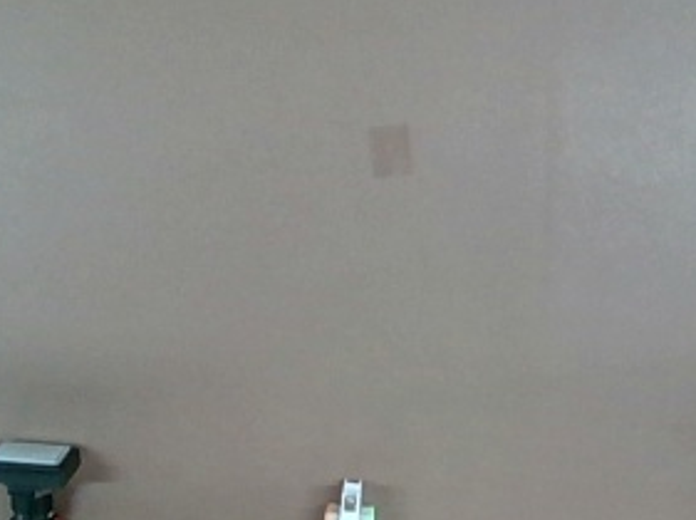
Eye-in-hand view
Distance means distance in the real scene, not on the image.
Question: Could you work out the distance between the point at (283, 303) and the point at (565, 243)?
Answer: 0.173 m.

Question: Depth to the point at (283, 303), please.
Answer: 0.581 m.

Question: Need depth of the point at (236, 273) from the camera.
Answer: 0.582 m.

